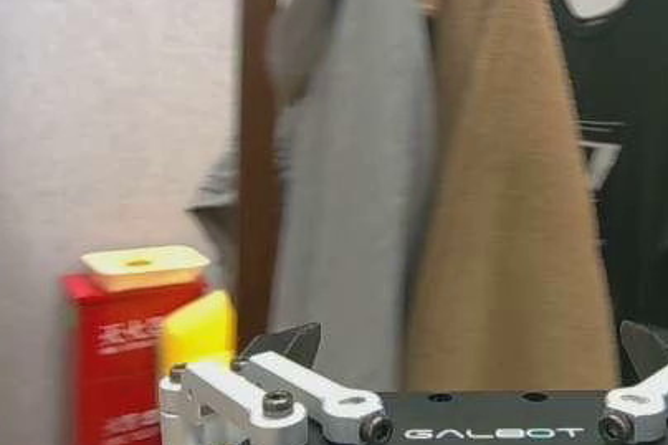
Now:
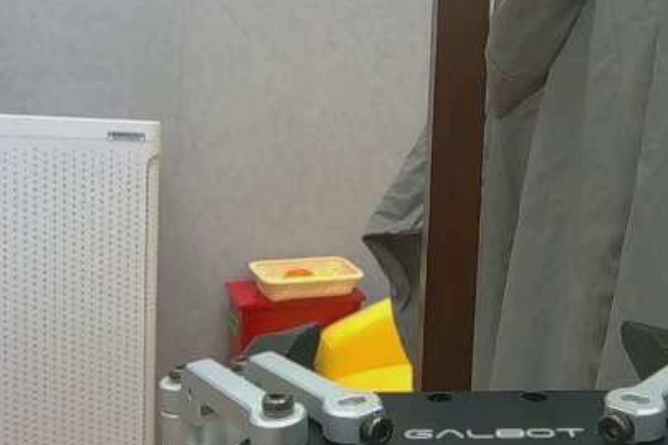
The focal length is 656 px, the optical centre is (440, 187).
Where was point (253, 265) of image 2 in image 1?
[87, 257]
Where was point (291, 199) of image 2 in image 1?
[131, 190]
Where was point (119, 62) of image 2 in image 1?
out of view
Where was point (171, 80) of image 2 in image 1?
out of view
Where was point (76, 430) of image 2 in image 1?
out of view
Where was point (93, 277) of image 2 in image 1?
out of view
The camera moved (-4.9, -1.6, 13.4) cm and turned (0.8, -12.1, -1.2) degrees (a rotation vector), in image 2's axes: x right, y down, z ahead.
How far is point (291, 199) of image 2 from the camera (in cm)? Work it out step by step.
In image 1: (131, 190)
Lens distortion: small
Corrected for the turn = (131, 190) rotated by (-0.8, 12.1, 1.2) degrees = (287, 194)
Parallax in y = 194 − 199 = -5 px, too small to triangulate
Depth by eye ≈ 193.4 cm
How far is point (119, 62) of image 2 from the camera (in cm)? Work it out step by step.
In image 1: out of view, so can't triangulate
Depth by eye ≈ 167.6 cm
